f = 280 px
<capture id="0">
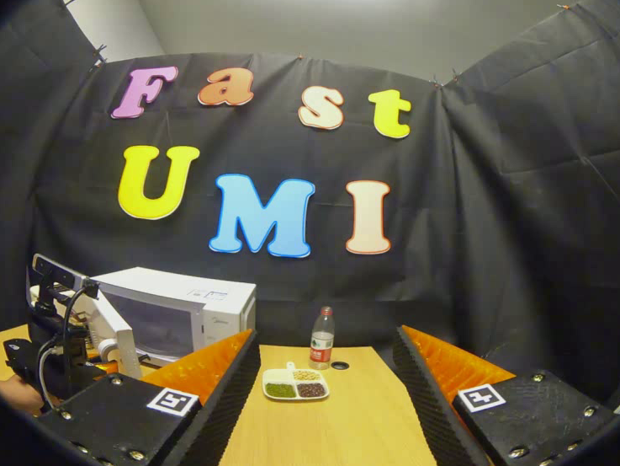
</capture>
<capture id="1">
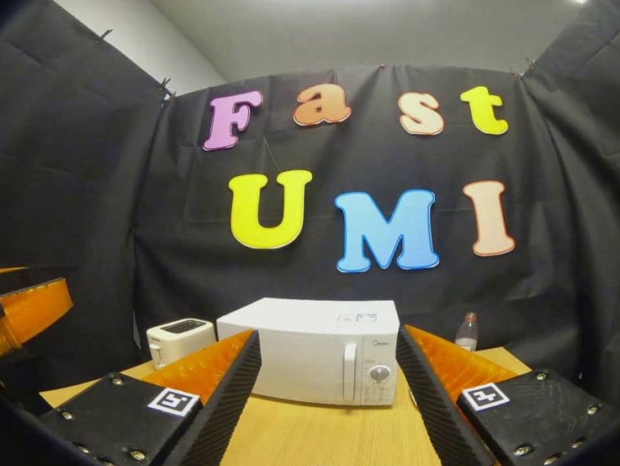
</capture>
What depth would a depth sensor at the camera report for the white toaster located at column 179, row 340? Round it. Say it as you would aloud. fifty-eight centimetres
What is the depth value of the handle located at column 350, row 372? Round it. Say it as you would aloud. forty-eight centimetres
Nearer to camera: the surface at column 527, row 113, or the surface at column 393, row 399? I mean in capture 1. the surface at column 393, row 399
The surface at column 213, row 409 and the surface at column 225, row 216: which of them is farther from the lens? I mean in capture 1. the surface at column 225, row 216
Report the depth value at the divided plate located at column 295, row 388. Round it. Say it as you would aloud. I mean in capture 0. fifty-five centimetres
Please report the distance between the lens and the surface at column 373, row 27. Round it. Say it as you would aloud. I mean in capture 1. one hundred fifty centimetres
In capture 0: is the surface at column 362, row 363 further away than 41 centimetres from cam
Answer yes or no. yes
